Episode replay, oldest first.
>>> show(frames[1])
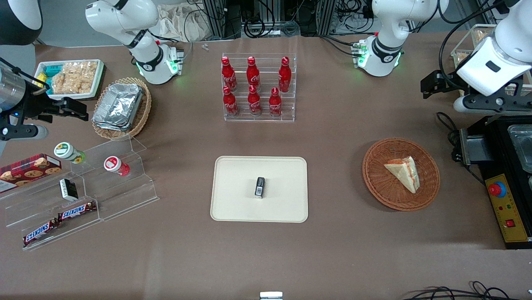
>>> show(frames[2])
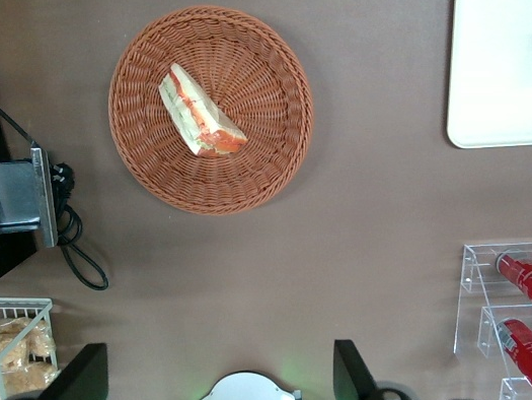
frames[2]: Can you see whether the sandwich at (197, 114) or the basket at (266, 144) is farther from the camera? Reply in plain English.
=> Of the sandwich at (197, 114) and the basket at (266, 144), the one with the larger depth is the basket.
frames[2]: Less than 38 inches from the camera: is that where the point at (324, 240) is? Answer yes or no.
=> yes
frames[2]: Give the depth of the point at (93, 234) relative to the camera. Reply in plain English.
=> Along the camera's viewing axis, the point at (93, 234) is 26.9 inches out.
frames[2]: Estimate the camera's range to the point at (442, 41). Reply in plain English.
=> The distance between the lens and the point at (442, 41) is 22.3 inches.
